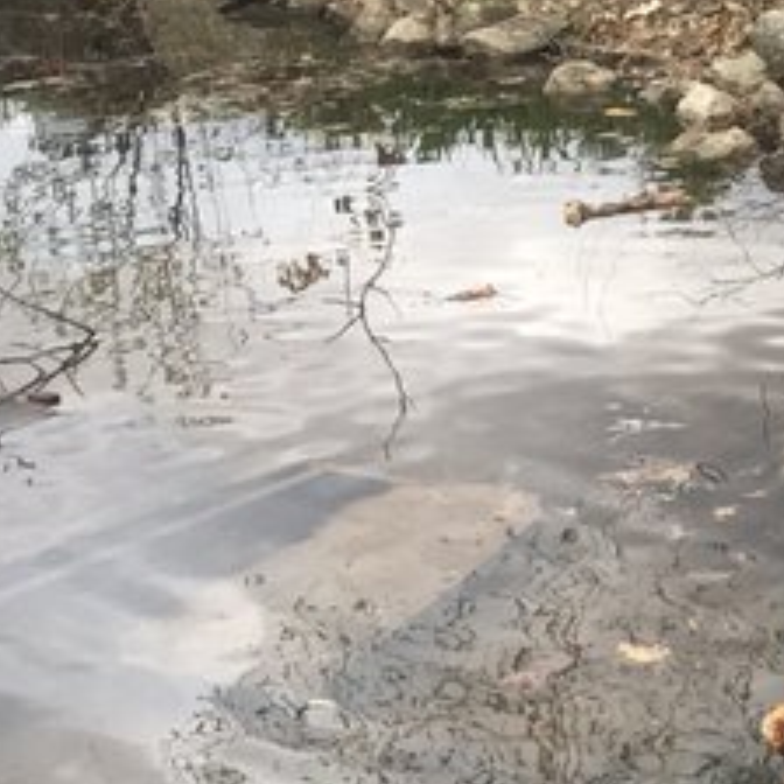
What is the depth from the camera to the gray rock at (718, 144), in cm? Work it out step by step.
Edges: (668, 152), (758, 144)
True span across the line of sight ~ 36.9 cm
Span in the image = sqrt((758 - 668)**2 + (152 - 144)**2) = 90 px
Focal length ~ 2340 px
Depth = focal length * true span / span in the image = 2340 * 36.9 / 90 = 959.4 cm
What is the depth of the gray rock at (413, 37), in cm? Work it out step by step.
Edges: (380, 39), (439, 39)
True span across the line of sight ~ 30.5 cm
Span in the image = 439 - 380 = 59 px
Depth = focal length * true span / span in the image = 2340 * 30.5 / 59 = 1209.7 cm
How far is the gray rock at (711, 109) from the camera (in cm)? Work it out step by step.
Edges: (675, 106), (740, 106)
True span across the line of sight ~ 27.8 cm
Span in the image = 740 - 675 = 65 px
Depth = focal length * true span / span in the image = 2340 * 27.8 / 65 = 1000.8 cm
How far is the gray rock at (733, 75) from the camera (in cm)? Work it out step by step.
Edges: (705, 79), (764, 64)
True span across the line of sight ~ 26.9 cm
Span in the image = sqrt((764 - 705)**2 + (79 - 64)**2) = 61 px
Depth = focal length * true span / span in the image = 2340 * 26.9 / 61 = 1031.9 cm
